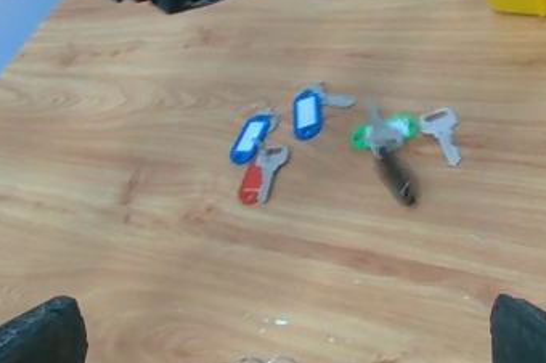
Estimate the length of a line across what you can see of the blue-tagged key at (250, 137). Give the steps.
True size ≈ 5.0 cm
Endpoints: (234, 161), (269, 111)
Size in pixels = √((269 − 234)² + (161 − 111)²) = 61 px
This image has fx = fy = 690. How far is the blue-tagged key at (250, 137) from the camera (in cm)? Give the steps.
Distance = focal length × true size ÷ size in pixels = 690 × 5.0 ÷ 61 = 56.6 cm
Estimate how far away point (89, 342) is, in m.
0.491
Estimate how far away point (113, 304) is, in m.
0.505
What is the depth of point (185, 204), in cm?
53.3
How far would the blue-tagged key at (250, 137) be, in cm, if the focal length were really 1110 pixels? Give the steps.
Distance = focal length × true size ÷ size in pixels = 1110 × 5.0 ÷ 61 = 91.0 cm
